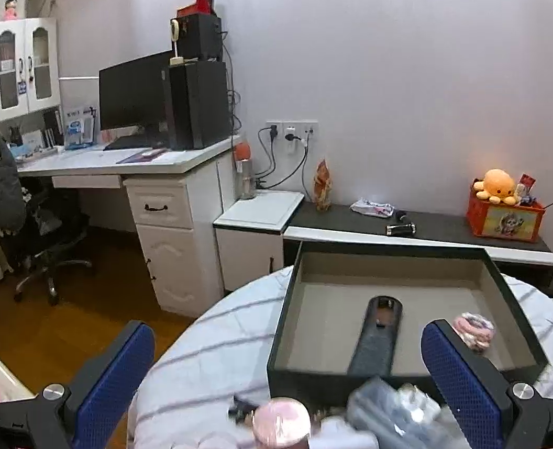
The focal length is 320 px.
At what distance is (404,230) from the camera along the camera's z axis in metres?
1.211

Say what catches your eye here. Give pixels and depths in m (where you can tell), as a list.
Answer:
- dark tray [391, 248]: 0.442 m
- clear case [398, 414]
- low black-topped bench [424, 225]: 1.284 m
- white desk [127, 170]: 1.171 m
- round table [209, 355]: 0.338 m
- pink round tin [280, 426]: 0.211 m

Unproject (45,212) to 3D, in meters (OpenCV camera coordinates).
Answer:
(-1.275, -0.073, 1.447)

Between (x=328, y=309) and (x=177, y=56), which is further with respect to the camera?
(x=177, y=56)

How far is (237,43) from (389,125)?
808 mm

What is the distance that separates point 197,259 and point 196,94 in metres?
0.665

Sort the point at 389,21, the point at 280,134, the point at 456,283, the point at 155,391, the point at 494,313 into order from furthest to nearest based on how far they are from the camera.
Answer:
the point at 280,134 → the point at 389,21 → the point at 456,283 → the point at 494,313 → the point at 155,391

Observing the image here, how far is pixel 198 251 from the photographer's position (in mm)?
1261

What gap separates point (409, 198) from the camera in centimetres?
142.5

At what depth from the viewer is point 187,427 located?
0.250m

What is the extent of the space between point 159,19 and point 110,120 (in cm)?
62.2

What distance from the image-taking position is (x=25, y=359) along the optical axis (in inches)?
43.33

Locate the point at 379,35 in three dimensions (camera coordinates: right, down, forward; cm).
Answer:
(43.6, -81.6, 116.5)

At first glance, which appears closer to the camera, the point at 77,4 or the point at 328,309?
the point at 328,309

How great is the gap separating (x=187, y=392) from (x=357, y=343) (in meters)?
0.197

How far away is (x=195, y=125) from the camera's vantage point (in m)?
1.248

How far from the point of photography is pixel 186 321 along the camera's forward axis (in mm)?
1414

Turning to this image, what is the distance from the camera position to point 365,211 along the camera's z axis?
4.666 ft
